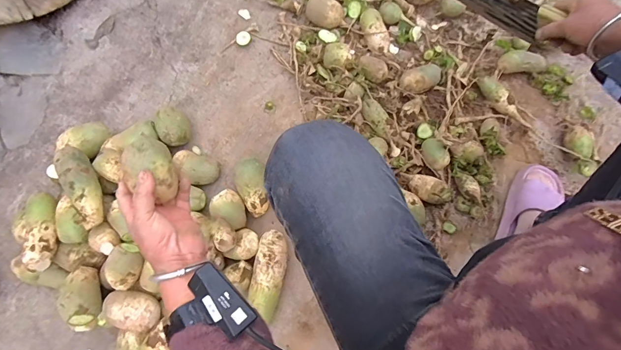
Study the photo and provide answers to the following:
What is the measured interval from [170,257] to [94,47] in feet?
2.397

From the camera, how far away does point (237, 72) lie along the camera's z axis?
0.839 m

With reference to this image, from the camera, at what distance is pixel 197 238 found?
1.285 feet

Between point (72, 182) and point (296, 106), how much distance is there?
0.480 metres

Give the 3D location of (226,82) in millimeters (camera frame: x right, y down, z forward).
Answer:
(-201, -220, 835)

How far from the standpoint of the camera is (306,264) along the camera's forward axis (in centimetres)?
38.4

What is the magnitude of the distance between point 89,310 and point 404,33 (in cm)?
88.1

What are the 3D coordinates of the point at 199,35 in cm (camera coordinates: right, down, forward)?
(-27.4, -34.1, 85.9)

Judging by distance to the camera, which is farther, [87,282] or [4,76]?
[4,76]

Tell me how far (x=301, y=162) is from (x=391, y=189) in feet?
0.364

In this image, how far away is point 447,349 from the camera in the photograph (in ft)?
0.609

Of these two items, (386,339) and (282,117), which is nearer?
(386,339)

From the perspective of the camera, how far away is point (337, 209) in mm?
349

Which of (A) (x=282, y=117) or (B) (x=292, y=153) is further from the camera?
(A) (x=282, y=117)

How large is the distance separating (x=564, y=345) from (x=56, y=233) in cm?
78.0

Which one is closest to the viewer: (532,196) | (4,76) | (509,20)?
(509,20)

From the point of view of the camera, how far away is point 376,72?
791 millimetres

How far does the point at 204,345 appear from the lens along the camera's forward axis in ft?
1.013

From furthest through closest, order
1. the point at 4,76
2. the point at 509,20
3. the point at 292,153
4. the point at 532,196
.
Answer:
the point at 4,76
the point at 532,196
the point at 509,20
the point at 292,153

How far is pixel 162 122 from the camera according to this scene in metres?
0.742

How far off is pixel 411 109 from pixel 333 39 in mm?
247

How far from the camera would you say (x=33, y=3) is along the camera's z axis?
2.602 ft

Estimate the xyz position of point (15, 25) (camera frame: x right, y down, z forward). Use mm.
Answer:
(-692, -349, 803)
